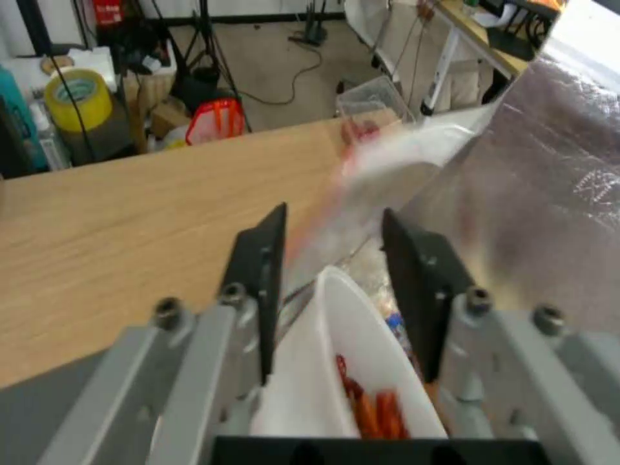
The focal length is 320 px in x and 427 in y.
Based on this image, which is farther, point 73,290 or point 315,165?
point 315,165

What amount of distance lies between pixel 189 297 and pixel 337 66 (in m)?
2.303

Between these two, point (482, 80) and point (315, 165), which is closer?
point (315, 165)

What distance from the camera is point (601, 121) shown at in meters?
0.217

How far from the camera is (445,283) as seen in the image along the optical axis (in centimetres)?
8.9

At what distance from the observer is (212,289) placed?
0.435 meters

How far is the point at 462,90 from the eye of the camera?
1.647m

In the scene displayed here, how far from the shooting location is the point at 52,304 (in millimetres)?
385

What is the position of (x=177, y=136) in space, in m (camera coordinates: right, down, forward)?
(-0.621, -0.335, 1.444)

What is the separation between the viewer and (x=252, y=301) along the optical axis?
85 mm

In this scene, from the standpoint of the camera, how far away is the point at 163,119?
5.030 feet

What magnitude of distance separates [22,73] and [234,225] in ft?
2.328

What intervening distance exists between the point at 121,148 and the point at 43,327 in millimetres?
471

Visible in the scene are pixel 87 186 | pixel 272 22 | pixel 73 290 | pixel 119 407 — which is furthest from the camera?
pixel 272 22

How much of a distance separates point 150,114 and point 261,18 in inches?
57.46

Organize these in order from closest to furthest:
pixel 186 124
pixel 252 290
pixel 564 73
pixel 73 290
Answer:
pixel 252 290, pixel 564 73, pixel 73 290, pixel 186 124

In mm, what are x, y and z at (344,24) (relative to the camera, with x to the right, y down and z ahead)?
(310, -1448, 2896)

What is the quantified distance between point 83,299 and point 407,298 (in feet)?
1.432

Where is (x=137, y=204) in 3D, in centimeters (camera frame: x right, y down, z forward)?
(-27.4, -3.4, 49.0)

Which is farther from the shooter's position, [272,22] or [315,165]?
[272,22]

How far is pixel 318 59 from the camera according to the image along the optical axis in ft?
8.055

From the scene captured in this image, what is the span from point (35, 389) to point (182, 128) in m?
1.297

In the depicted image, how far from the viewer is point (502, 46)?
3.611ft
